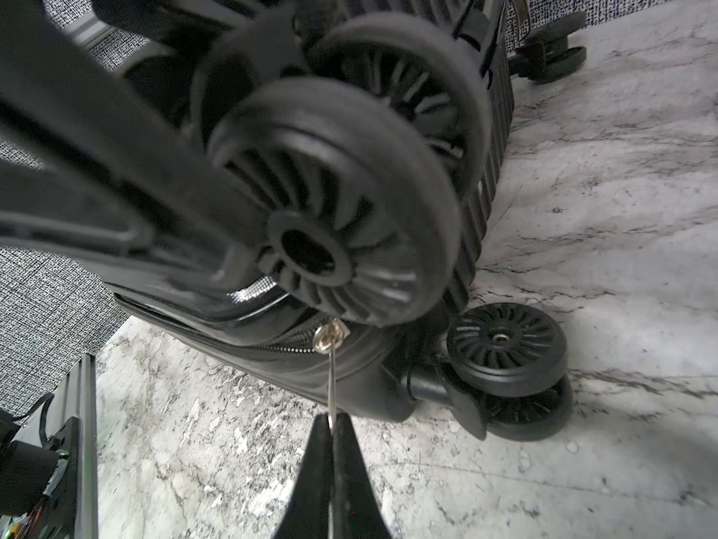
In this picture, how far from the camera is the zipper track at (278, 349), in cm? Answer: I'd estimate 13 cm.
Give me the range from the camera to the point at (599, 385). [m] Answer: Its depth is about 0.17 m.
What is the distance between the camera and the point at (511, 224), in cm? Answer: Looks like 26 cm.
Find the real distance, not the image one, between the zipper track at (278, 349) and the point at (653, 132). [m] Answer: ~0.31 m
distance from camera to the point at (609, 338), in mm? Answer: I'd say 176 mm.
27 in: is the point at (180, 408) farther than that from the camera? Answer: No
